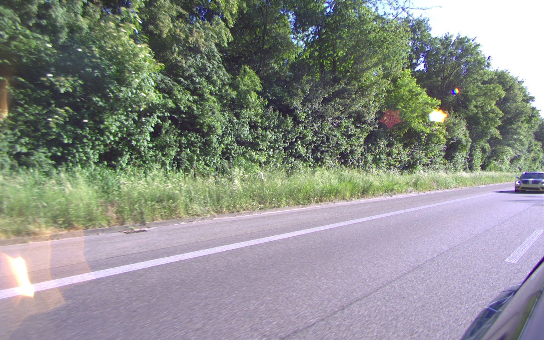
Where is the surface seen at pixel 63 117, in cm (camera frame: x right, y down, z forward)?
(-678, -158, 930)

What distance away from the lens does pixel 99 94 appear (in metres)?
9.74

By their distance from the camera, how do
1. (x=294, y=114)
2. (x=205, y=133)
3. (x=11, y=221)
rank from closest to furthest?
(x=11, y=221), (x=205, y=133), (x=294, y=114)

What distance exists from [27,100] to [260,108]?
372 inches

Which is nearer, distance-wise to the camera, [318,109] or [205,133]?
[205,133]

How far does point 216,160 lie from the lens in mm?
13040

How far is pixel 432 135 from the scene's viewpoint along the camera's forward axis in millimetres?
26554

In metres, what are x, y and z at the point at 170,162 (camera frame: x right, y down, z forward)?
(-4.09, -0.18, 11.78)

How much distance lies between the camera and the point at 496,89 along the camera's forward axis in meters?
36.5

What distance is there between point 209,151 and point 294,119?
6.03 meters

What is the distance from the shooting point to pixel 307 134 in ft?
55.0

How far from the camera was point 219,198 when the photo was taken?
30.1 feet

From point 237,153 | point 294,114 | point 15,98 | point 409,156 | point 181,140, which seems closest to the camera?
point 15,98

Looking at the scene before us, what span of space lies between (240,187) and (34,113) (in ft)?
23.2

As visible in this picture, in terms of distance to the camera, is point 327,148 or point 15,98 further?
point 327,148

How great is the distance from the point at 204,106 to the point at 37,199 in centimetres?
734

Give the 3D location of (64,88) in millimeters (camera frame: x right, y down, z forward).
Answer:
(-6678, -2476, 9214)

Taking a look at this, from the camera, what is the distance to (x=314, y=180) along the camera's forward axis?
1204 cm

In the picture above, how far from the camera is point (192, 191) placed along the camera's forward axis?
27.9 ft

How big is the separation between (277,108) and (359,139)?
747cm

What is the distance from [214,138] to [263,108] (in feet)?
17.1

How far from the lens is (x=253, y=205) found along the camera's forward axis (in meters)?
9.68

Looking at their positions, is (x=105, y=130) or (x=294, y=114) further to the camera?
(x=294, y=114)
